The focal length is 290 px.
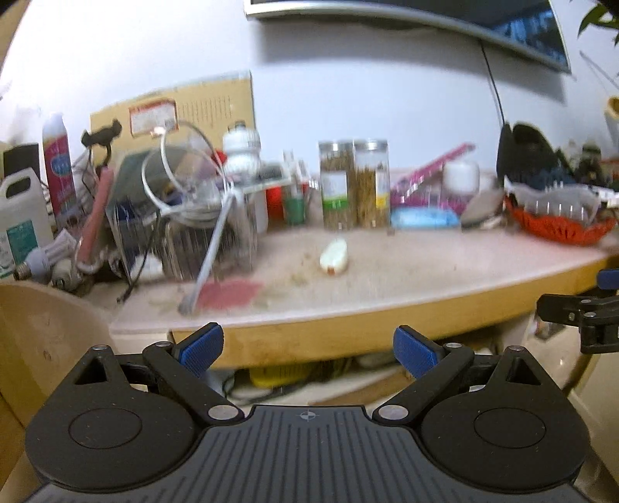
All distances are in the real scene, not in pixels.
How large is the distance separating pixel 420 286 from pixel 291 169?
268mm

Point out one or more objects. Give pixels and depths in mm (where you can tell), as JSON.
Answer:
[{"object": "red basket", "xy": [557, 226]}, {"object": "desk", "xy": [284, 338], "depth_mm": 261}, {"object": "wire basket", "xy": [185, 224]}, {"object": "blue pack", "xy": [423, 218], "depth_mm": 466}, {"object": "small cream-white roll", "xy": [334, 257], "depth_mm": 318}, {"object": "spray can", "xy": [58, 166]}]

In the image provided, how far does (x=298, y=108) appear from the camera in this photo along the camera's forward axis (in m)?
0.566

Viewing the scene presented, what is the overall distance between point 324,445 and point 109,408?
0.054 m

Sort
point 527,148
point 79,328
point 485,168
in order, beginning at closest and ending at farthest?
point 79,328 < point 527,148 < point 485,168

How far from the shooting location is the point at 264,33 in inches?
19.37

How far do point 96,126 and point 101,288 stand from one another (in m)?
0.401

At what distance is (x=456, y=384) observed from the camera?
2.95 inches

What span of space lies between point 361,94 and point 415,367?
24.41 inches

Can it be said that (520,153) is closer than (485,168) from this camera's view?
Yes

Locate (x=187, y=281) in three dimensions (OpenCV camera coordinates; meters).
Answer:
(-0.146, 0.025, 0.332)

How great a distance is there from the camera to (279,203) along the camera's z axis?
51.5cm

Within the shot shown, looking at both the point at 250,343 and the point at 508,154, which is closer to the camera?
the point at 250,343

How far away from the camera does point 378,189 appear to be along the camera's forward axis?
1.486 feet

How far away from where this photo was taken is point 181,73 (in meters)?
0.503

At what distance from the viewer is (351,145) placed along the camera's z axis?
0.447m

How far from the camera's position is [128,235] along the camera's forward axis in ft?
0.999

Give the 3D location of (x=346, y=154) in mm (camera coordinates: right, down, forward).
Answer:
(62, -171, 443)
